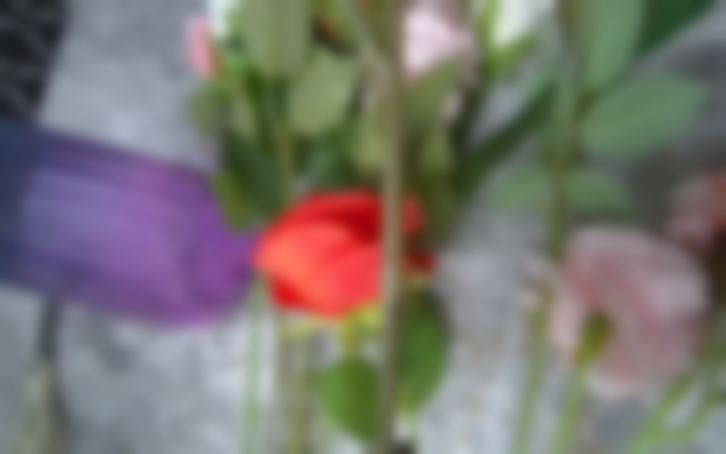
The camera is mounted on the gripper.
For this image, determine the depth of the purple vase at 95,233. 20.0 cm
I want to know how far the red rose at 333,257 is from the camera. 16.1 cm
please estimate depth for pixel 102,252 20.4 cm
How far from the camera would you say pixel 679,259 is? 14.2 cm
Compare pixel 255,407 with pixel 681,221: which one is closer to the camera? pixel 681,221
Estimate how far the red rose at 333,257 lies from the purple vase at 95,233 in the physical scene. 12.6 cm
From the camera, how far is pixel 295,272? 17.0 cm
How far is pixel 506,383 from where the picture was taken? 19.5 cm
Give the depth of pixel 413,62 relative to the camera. 20.3 cm
